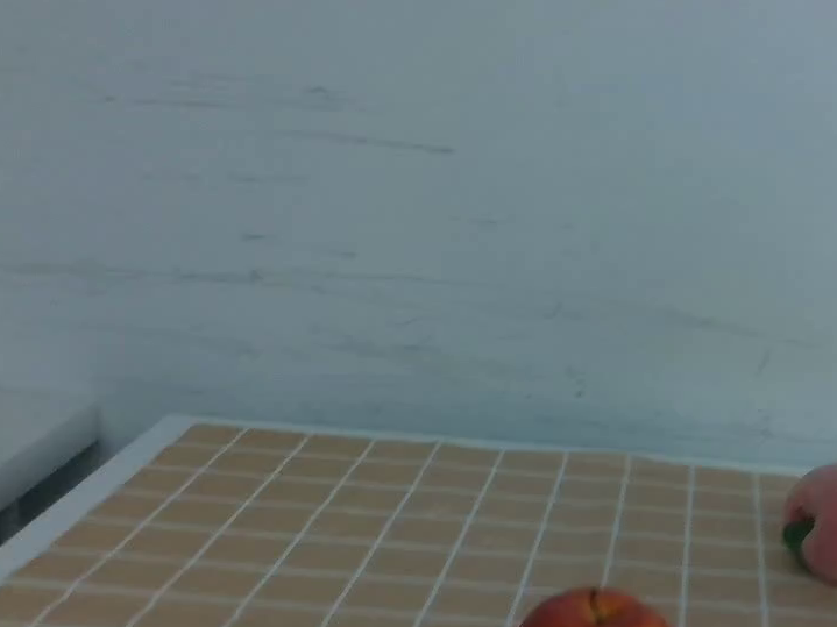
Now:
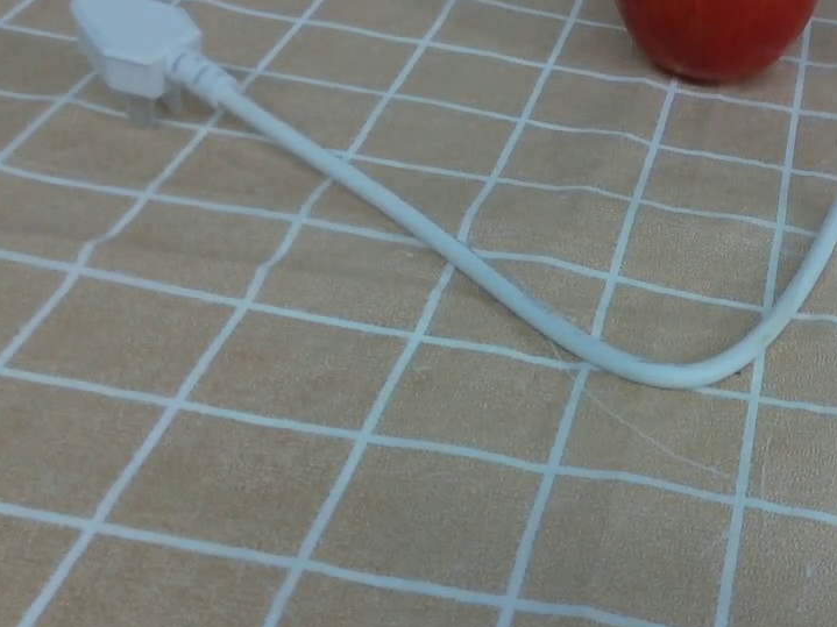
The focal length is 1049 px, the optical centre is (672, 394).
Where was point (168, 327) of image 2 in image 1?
out of view
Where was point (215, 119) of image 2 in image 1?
out of view
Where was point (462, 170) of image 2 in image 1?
out of view
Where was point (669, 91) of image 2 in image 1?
out of view
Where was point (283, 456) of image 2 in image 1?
out of view
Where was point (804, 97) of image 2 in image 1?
out of view
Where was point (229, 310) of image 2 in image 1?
out of view
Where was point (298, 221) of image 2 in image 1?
out of view
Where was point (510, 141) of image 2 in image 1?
out of view
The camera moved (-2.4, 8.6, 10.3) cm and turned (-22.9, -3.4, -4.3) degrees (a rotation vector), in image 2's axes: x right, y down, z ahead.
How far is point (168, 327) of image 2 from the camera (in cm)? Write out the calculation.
Same point in image 1: out of view, so can't triangulate
Depth ≈ 26.9 cm
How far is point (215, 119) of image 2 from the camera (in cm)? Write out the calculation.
Same point in image 1: out of view, so can't triangulate
Depth ≈ 33.5 cm
